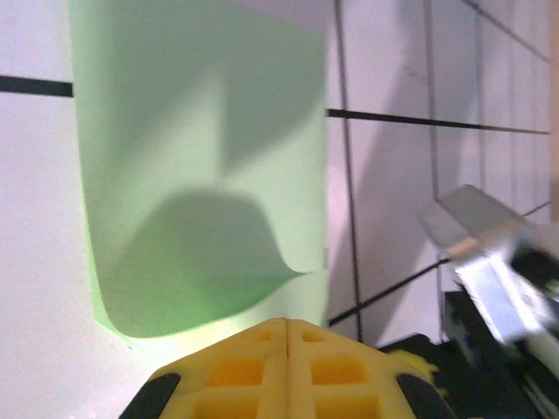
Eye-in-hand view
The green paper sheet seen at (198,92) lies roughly 3.3 inches from the fingertips.
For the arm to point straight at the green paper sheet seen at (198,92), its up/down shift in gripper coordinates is 2.2 inches up.
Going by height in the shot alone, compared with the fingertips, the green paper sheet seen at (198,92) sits higher.
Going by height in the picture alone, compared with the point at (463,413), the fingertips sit higher.
